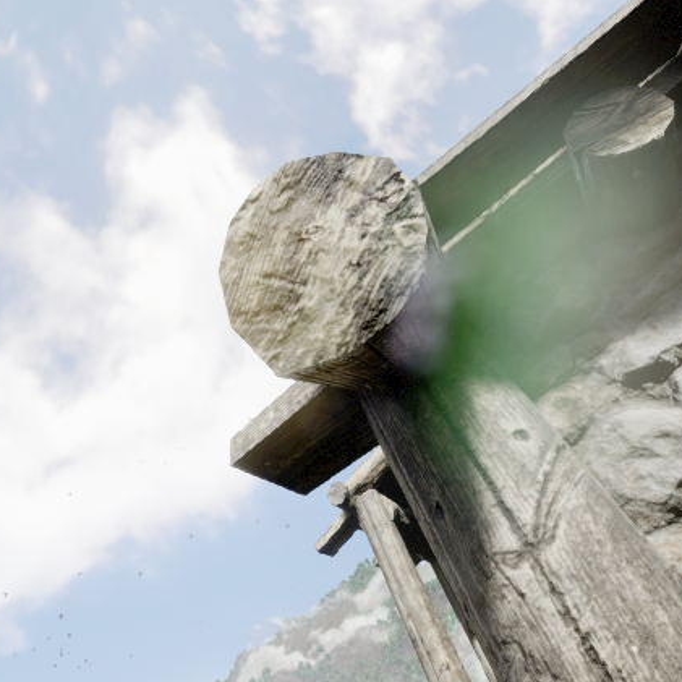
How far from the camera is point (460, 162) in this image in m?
1.55

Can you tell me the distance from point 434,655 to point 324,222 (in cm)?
615

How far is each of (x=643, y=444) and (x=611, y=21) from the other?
121 centimetres

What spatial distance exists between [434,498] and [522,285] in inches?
33.0

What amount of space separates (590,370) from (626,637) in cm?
73

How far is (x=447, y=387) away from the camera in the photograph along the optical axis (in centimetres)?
160

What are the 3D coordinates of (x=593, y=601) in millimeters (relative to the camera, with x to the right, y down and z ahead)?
(550, 561, 1130)

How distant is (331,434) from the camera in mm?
2097

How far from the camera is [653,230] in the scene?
167 cm

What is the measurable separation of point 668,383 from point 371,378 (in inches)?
33.4

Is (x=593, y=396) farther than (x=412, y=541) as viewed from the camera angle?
No

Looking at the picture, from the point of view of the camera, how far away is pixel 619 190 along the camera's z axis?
1557 mm

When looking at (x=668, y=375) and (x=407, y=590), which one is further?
(x=407, y=590)

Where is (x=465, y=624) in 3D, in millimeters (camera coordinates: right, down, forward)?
(1918, 4271, 8050)

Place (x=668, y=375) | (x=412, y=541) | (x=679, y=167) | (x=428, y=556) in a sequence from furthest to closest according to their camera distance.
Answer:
(x=428, y=556)
(x=412, y=541)
(x=679, y=167)
(x=668, y=375)

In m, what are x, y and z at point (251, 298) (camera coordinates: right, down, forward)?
(-0.22, -0.11, 1.30)

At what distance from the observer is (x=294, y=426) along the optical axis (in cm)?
198

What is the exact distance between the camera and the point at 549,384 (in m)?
1.60

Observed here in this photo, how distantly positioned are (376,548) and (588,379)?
6.04 meters

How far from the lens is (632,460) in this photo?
4.49ft

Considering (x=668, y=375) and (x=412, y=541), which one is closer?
(x=668, y=375)

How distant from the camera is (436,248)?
1381 millimetres

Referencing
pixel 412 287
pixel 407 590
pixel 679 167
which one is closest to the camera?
pixel 412 287
